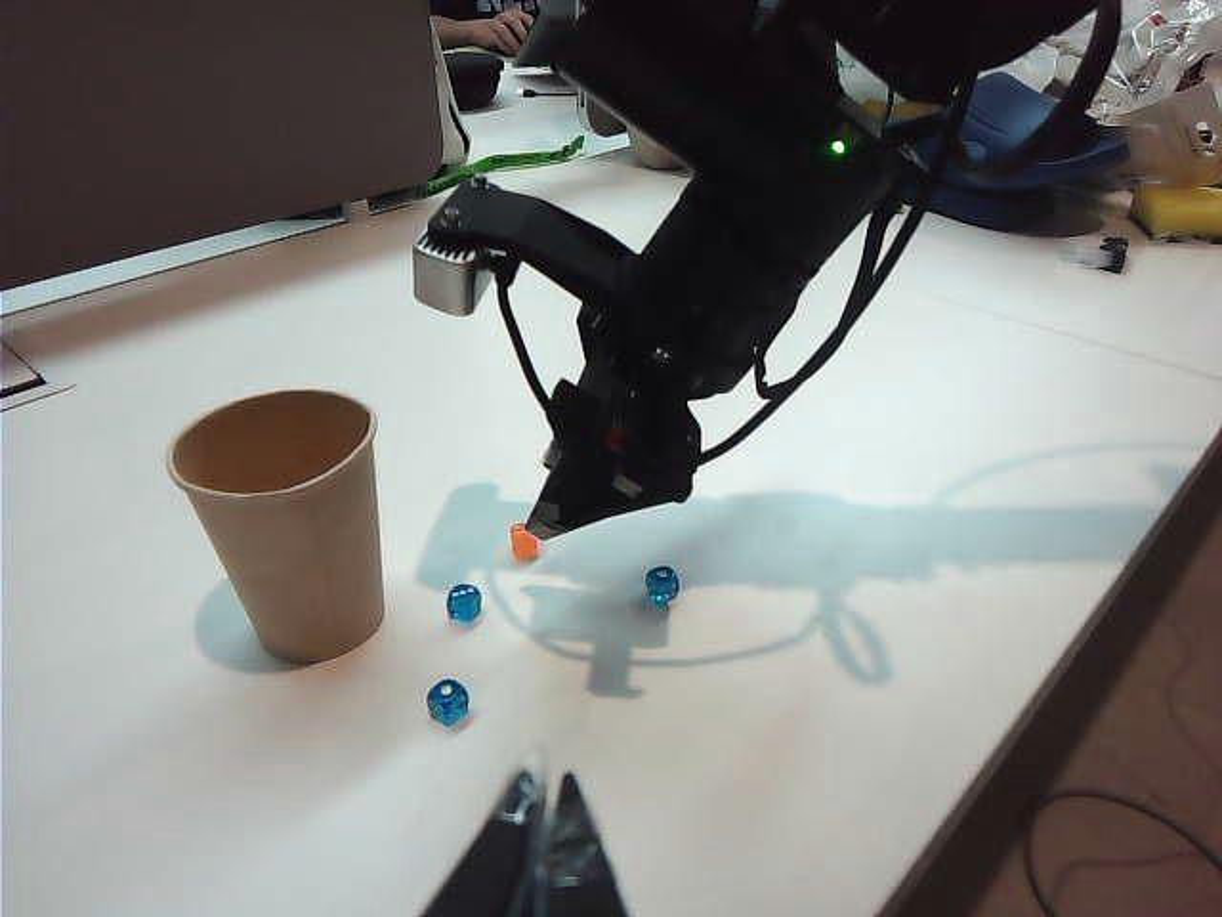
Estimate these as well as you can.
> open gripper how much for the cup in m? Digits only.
0.064
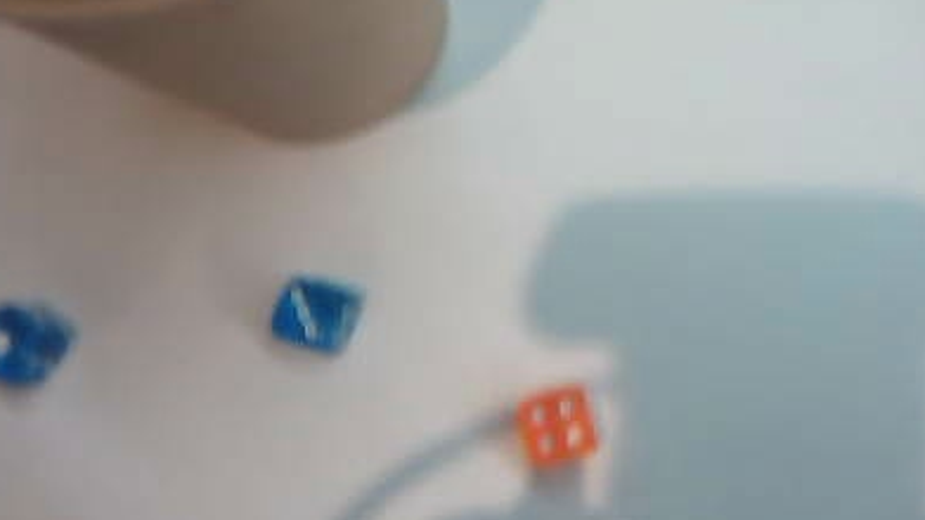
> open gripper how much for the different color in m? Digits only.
0.013
